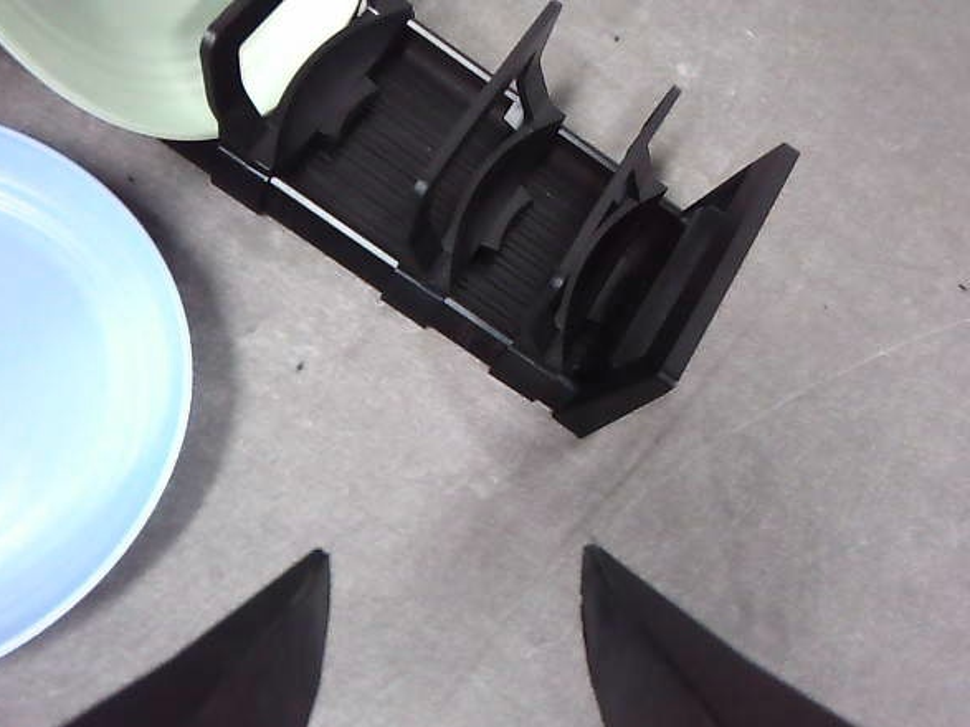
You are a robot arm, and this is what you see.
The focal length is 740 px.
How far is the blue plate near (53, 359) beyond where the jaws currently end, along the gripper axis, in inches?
6 inches
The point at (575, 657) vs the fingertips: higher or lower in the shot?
lower
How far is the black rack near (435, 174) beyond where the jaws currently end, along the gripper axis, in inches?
6 inches
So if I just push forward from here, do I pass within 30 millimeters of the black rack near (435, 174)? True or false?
false
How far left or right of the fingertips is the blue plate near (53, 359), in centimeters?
15 centimeters to the left
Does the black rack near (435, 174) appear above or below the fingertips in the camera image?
above
